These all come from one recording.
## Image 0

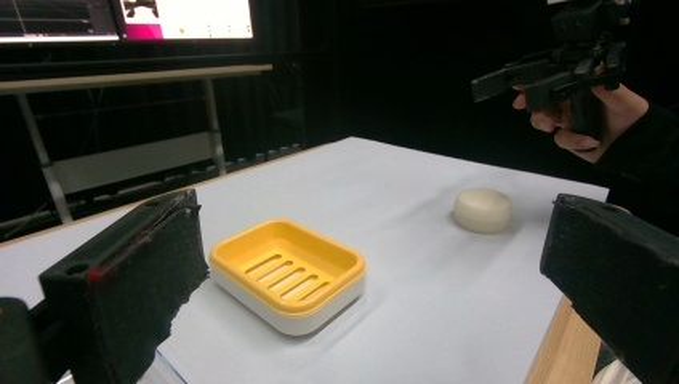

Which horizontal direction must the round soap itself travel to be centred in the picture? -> Left.
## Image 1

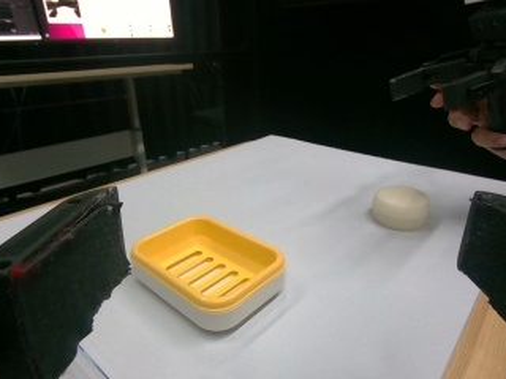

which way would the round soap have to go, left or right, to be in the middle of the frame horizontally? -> Left.
